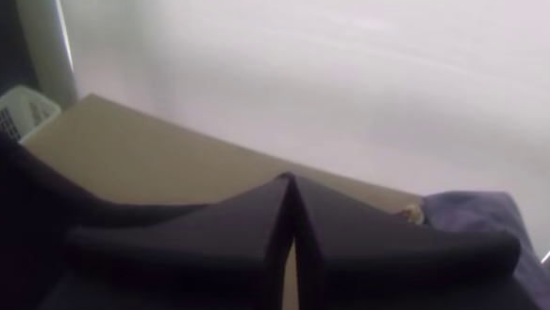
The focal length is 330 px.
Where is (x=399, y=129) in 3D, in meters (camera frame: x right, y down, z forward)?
(0.274, -0.050, 0.677)

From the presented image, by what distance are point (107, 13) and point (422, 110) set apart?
0.941 m

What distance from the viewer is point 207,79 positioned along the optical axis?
82.9 cm

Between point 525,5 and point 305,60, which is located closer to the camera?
point 525,5

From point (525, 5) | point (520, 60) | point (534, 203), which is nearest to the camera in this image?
point (525, 5)

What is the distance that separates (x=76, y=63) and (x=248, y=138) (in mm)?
829

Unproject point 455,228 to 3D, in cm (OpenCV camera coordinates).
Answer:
(22.5, 10.2, 36.2)

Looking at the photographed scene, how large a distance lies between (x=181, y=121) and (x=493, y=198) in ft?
2.834

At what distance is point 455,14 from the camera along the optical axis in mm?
478

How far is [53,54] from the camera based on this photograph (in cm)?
118.4

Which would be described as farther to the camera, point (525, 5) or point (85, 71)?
point (85, 71)

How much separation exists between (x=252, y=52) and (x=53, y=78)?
4.027 ft

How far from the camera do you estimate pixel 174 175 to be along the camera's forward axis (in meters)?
0.680

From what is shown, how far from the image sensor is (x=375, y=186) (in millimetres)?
643

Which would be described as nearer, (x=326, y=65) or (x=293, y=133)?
(x=326, y=65)

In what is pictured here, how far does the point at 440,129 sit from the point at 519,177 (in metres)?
0.253

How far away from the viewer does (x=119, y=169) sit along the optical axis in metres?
0.687

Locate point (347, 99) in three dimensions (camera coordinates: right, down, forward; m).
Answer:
(0.158, -0.119, 0.688)

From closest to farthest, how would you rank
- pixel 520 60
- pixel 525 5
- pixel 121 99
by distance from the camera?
pixel 525 5
pixel 520 60
pixel 121 99

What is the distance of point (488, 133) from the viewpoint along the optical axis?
23.13 inches

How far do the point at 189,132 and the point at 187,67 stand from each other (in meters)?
0.188

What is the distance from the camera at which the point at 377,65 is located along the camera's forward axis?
23.98 inches

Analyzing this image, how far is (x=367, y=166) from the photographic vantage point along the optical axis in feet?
2.546
